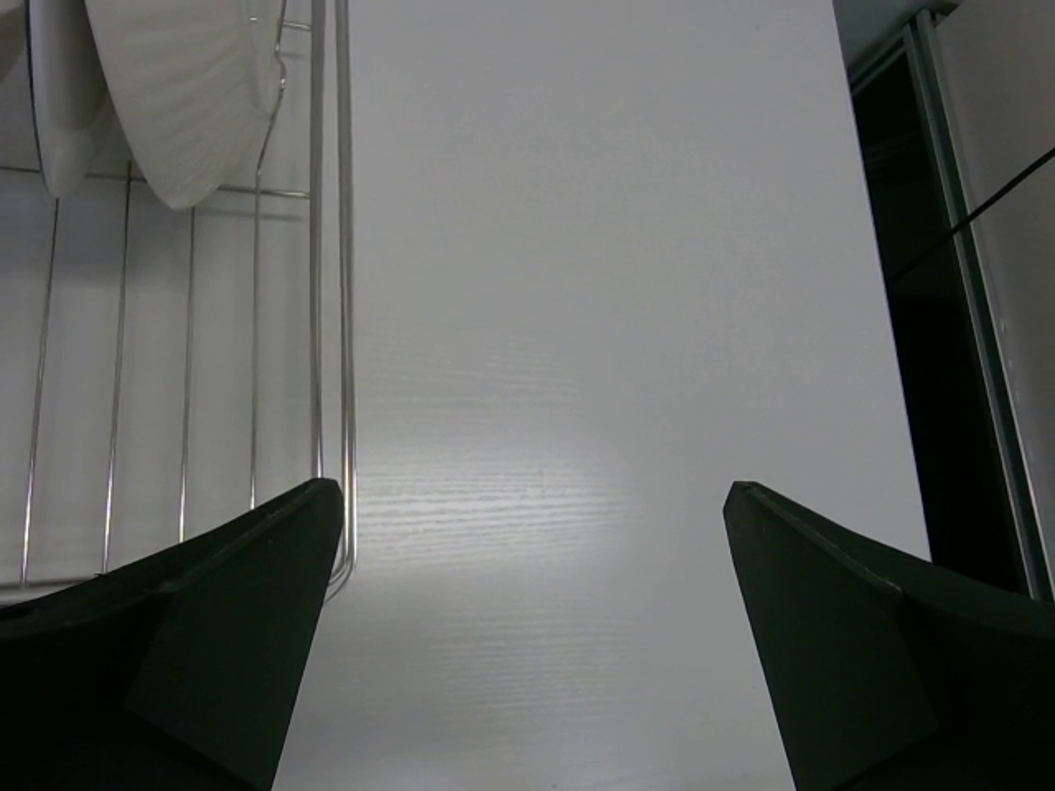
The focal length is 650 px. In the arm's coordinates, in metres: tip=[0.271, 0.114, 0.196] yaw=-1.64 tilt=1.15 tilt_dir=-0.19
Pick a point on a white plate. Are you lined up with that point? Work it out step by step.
White plate: pixel (192, 70)
Going straight down, the gripper lands at: (423, 550)
Error right in the picture: about -0.105 m
Error up in the picture: about 0.155 m
Picture right, in the arm's axes = (cos(yaw), sin(yaw)) = (cos(-1.64), sin(-1.64)) = (-0.069, -0.998)
Picture up, in the arm's axes = (-sin(yaw), cos(yaw)) = (0.998, -0.069)
Move = error right * picture right + error up * picture up = -0.105 * (-0.069, -0.998) + 0.155 * (0.998, -0.069) = (0.162, 0.094) m
Target = tip + move = (0.271, 0.114) + (0.162, 0.094) = (0.433, 0.208) m
Length of the move = sqrt(0.162^2 + 0.094^2) = 0.187 m
Lined up (within 0.02 m)? 0.187 >= 0.02, so no
